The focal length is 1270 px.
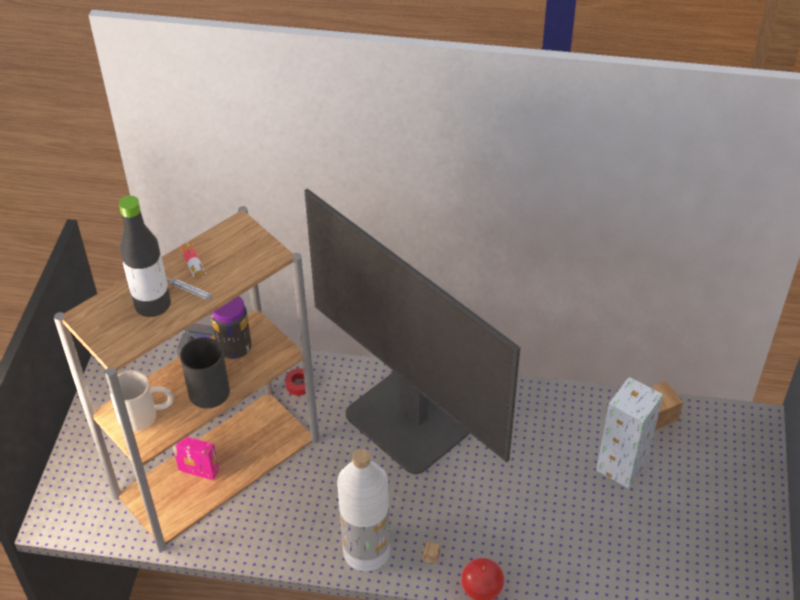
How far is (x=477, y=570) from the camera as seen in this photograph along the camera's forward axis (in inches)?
89.96

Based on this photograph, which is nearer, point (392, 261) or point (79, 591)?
point (392, 261)

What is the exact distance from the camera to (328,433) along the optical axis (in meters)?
2.574

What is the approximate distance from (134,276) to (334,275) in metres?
0.545

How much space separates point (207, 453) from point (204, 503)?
10.5cm

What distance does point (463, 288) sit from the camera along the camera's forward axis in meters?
2.967

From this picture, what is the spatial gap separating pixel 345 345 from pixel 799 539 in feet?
4.160

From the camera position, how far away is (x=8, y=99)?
4468 millimetres

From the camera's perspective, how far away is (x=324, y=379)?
2.666m

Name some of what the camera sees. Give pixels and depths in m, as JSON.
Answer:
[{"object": "battery", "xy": [192, 260], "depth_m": 2.129}, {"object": "screwdriver", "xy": [190, 288], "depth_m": 2.100}]

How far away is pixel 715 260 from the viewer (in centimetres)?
277.1

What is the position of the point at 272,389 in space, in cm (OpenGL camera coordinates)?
(-26.3, -18.4, -262.6)

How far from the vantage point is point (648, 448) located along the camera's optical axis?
8.114 ft

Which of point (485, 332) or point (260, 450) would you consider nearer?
point (485, 332)

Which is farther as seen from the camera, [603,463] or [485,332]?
[603,463]

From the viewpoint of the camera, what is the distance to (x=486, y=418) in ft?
7.606

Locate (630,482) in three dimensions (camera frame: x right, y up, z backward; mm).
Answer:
(447, -354, -2473)

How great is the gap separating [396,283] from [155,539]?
65.7cm
